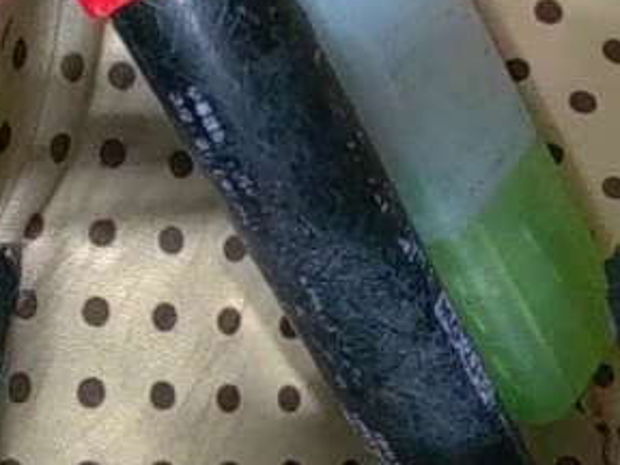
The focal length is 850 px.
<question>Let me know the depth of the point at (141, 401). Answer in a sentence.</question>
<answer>The range from the camera to the point at (141, 401) is 10.8 centimetres.</answer>
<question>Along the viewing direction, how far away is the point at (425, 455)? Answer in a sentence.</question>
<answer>The camera is separated from the point at (425, 455) by 10.4 centimetres.</answer>
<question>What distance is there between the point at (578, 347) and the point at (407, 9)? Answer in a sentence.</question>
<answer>The direct distance between the point at (578, 347) and the point at (407, 9) works out to 4.9 centimetres.</answer>
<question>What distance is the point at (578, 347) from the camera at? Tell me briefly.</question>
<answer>The point at (578, 347) is at a depth of 11.4 centimetres.</answer>
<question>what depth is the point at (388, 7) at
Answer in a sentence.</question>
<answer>The distance from the camera to the point at (388, 7) is 10.0 centimetres.</answer>
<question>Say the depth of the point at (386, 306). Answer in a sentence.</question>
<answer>The estimated depth of the point at (386, 306) from the camera is 9.5 centimetres.</answer>
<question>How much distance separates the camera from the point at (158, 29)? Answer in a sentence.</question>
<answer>Relative to the camera, the point at (158, 29) sits at a depth of 8.5 centimetres.</answer>
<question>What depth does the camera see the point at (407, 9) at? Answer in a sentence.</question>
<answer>The point at (407, 9) lies at roughly 10.0 centimetres from the camera.</answer>
